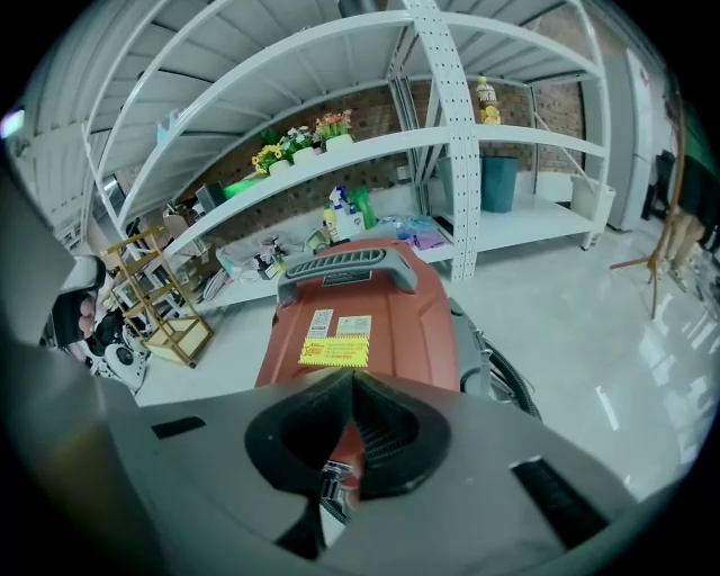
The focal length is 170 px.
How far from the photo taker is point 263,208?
1166 mm

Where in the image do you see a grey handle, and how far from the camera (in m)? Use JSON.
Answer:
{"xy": [348, 268], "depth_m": 0.149}

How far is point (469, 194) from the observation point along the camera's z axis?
0.477 meters

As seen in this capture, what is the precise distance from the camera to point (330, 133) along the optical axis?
56.1 cm

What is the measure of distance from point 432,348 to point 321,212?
3.967 feet

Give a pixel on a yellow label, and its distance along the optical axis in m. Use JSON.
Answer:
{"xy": [334, 352], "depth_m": 0.136}

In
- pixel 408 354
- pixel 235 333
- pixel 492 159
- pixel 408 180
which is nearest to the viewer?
pixel 408 354

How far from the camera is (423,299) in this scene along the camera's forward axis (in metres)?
0.152

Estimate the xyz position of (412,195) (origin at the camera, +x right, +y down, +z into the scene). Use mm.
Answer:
(385, -619, 1030)

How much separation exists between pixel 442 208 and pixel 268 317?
1.307 m

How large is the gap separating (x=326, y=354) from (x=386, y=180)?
3.897ft

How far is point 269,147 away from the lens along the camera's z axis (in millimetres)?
614

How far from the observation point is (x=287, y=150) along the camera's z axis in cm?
59.1

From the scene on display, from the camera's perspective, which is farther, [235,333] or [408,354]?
[235,333]

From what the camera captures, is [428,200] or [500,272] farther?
[428,200]

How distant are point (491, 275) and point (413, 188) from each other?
72.8cm

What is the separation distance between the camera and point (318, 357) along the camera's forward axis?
0.448 ft

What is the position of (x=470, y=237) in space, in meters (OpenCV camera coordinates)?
(0.452, -0.192, 0.576)

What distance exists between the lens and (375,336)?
0.451ft
